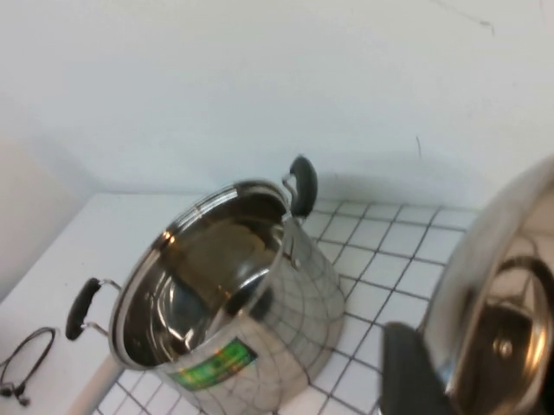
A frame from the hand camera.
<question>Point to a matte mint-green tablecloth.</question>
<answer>Not found</answer>
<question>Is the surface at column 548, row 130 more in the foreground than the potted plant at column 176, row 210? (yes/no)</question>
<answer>Can't see any potted plant</answer>
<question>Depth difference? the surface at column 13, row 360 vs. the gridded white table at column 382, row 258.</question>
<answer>0.363 m</answer>
